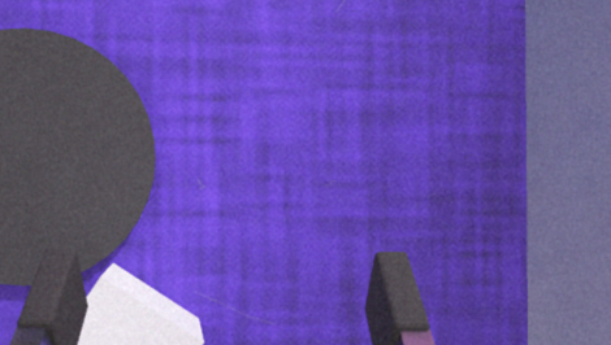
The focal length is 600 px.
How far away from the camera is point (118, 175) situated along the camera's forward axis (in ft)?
0.690

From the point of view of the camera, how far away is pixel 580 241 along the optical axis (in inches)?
28.35

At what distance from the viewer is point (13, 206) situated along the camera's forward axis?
20.2 centimetres

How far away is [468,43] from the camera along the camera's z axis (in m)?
0.246

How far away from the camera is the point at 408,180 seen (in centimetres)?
23.9

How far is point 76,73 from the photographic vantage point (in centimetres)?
20.9

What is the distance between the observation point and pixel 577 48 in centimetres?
73.1

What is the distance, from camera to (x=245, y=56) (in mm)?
227
